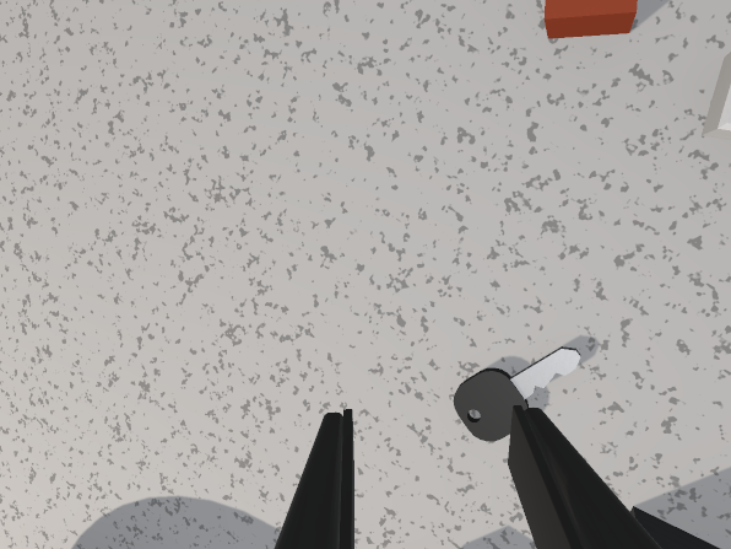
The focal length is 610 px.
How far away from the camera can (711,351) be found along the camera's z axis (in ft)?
0.531

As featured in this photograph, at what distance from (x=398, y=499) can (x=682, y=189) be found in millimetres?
125

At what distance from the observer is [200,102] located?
20.2 centimetres

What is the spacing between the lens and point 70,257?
22.8 cm

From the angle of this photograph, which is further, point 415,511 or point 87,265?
point 87,265

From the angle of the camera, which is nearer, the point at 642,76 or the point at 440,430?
the point at 642,76

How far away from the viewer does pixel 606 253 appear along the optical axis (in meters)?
0.167

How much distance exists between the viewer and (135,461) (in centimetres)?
23.1

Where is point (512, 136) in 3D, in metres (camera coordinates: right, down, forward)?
(0.041, -0.039, 0.171)

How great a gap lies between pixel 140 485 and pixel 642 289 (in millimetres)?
190

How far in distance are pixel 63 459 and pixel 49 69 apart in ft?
0.494

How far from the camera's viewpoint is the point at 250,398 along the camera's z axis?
210 millimetres

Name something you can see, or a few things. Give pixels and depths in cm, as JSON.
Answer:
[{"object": "cube", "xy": [589, 7], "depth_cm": 14.2}, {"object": "key", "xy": [507, 391], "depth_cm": 17.7}]

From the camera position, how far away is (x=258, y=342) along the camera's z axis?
0.677 ft

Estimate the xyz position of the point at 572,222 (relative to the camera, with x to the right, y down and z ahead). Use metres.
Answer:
(0.057, -0.014, 0.169)

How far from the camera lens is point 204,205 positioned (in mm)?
206

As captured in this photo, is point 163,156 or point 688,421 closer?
point 688,421

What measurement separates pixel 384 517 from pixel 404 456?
2.3cm
